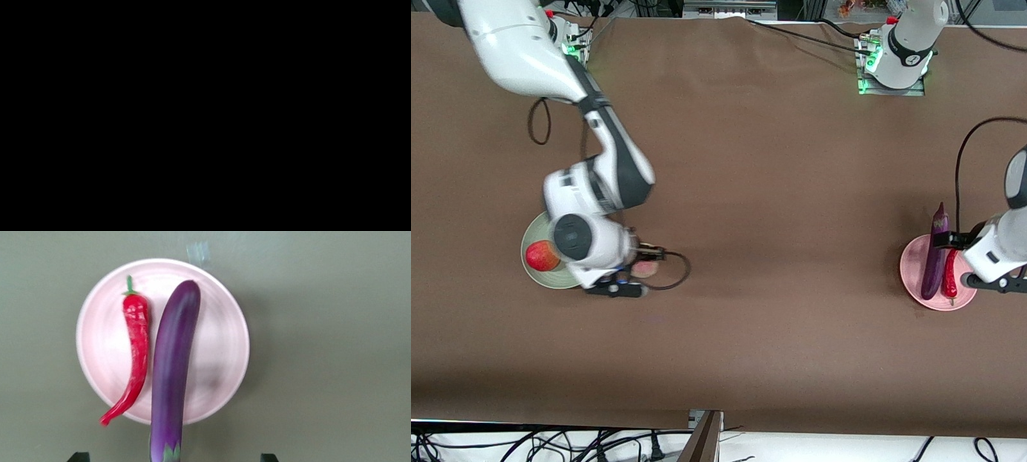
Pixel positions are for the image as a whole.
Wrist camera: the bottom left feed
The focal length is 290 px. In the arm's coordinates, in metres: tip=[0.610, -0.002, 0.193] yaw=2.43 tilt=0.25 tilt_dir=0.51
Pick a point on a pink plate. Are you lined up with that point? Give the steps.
Pink plate: at (215, 340)
Where the gripper would land: (199, 353)
Offset right in the picture ≈ 0.018 m
Offset up in the picture ≈ 0.016 m
Picture right, in the arm's axes = (cos(yaw), sin(yaw)) = (cos(2.43), sin(2.43)) = (-0.757, 0.653)
Picture up, in the arm's axes = (-sin(yaw), cos(yaw)) = (-0.653, -0.757)
Move = offset right × picture right + offset up × picture up = 0.018 × (-0.757, 0.653) + 0.016 × (-0.653, -0.757) = (-0.024, 0.000) m
New position = tip + move = (0.610, -0.002) + (-0.024, 0.000) = (0.586, -0.002) m
Distance to move = √((-0.024)² + 0.000²) = 0.024 m
Lined up (within 0.02 m)? 0.024 ≥ 0.02, so no
